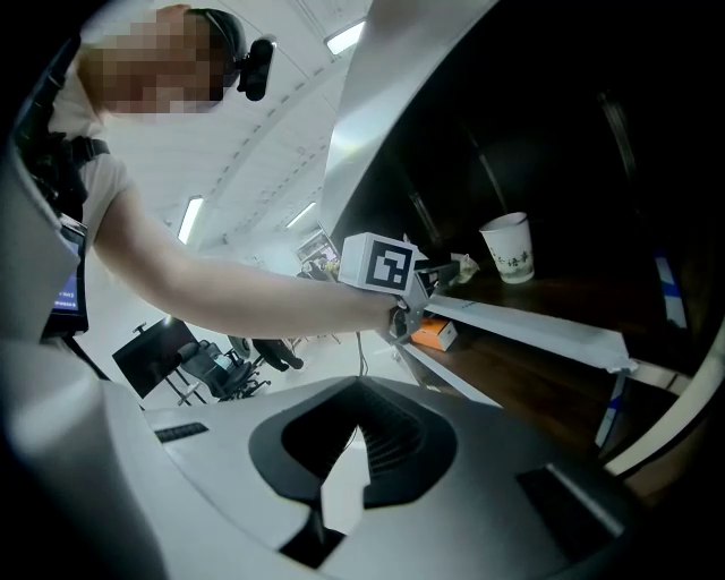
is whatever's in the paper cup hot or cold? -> can't tell from a photo
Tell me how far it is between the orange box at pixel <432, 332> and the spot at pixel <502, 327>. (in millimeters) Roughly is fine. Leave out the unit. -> 387
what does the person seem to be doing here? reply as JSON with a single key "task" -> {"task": "reaching toward a dark shelf or cabinet with a hand-held gripper"}
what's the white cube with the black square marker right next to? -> It's right by the person's wrist, at the end of the outstretched arm.
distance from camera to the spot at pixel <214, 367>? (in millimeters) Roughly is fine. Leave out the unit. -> 1722
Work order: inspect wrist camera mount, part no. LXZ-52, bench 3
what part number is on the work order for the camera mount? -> The part number is LXZ-52.
